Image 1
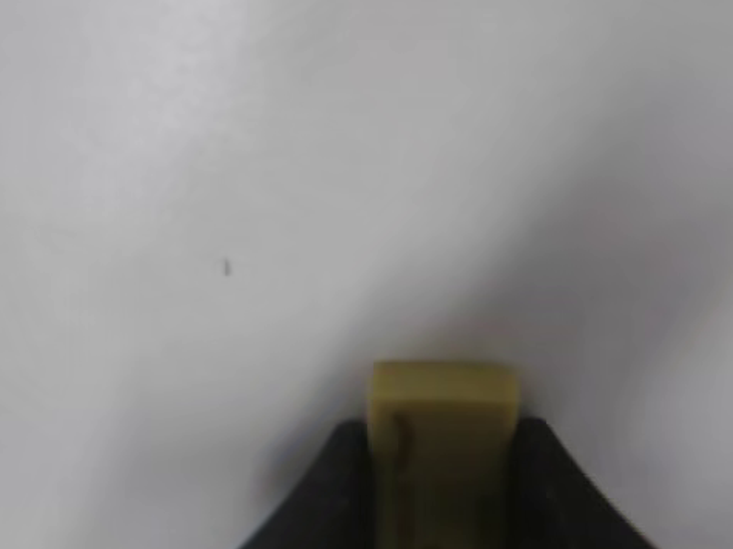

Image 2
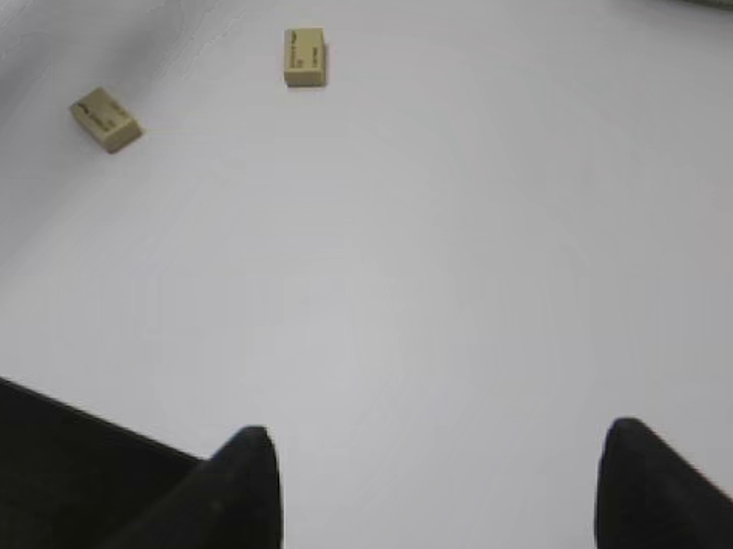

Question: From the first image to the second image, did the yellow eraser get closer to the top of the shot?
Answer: yes

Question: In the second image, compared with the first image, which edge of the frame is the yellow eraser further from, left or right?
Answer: right

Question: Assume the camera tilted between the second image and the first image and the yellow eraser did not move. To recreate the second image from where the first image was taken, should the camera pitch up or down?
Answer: down

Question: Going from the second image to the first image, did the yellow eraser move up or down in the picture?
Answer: down

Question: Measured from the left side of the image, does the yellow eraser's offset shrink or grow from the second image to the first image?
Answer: grow

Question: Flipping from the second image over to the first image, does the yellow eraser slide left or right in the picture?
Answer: right

